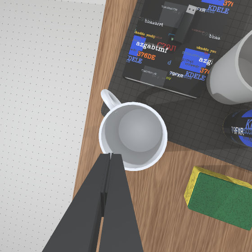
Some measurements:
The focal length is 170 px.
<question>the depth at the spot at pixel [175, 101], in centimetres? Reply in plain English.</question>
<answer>From the lens, the spot at pixel [175, 101] is about 28.6 centimetres away.</answer>
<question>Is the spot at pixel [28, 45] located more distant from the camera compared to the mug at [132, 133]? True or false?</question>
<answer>true</answer>
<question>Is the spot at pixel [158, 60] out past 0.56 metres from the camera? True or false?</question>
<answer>false</answer>
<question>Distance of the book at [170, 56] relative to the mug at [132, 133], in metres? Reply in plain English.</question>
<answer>The 3D distance between the mug at [132, 133] and the book at [170, 56] comes to 0.133 metres.</answer>
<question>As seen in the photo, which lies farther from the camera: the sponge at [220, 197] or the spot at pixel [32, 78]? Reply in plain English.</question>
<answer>Of the sponge at [220, 197] and the spot at pixel [32, 78], the camera is farther from the spot at pixel [32, 78].</answer>
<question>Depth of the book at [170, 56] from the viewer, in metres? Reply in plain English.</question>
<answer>In camera coordinates, the book at [170, 56] has a depth of 0.262 metres.</answer>
